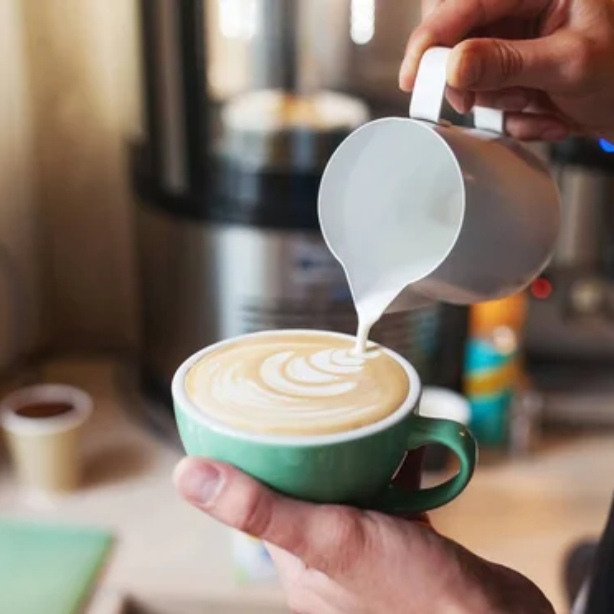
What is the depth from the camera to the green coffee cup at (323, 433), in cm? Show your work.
Edges: (171, 395), (474, 439)
Real size across the line of sight ≈ 15.5 cm
Size in pixels = sqrt((474 - 171)^2 + (439 - 395)^2) = 306 px
Focal length ≈ 930 px
Distance from the camera = focal length * real size / size in pixels = 930 * 15.5 / 306 = 47.1 cm
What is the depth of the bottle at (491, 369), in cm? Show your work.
Edges: (497, 299), (487, 447)
Real size across the line of sight ≈ 17.4 cm
Size in pixels = sqrt((497 - 487)^2 + (447 - 299)^2) = 148 px
Distance from the camera = focal length * real size / size in pixels = 930 * 17.4 / 148 = 109.3 cm
